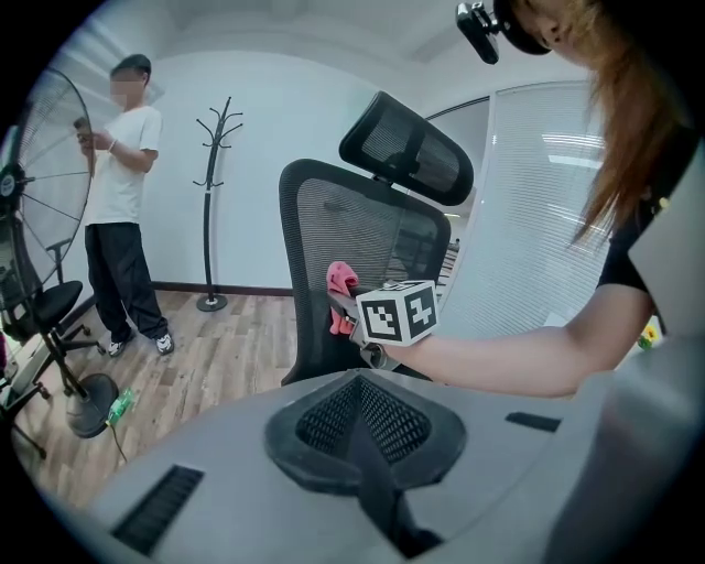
the coat stand @ <206, 220> depth (from camera): 1052 millimeters
the cloth @ <342, 281> distance to camera: 310 millimeters
closer to viewer the surface at <488, 304> vs the surface at <320, 166>: the surface at <320, 166>
